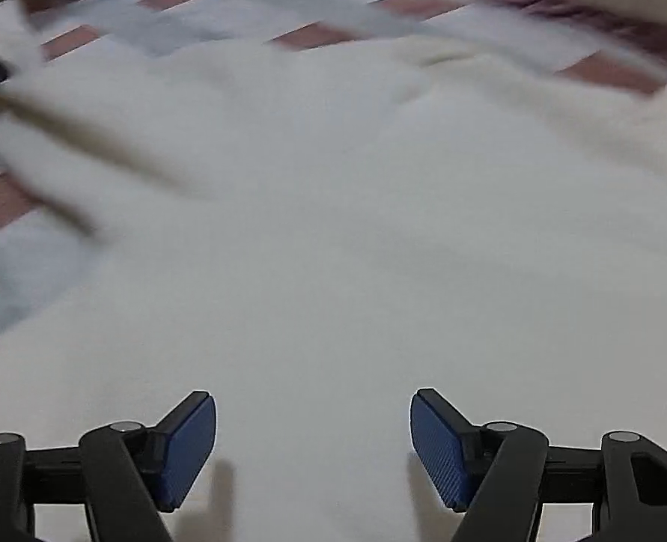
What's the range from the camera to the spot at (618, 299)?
21.2cm.
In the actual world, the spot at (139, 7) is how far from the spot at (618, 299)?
56.7cm.
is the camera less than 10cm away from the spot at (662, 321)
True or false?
False.
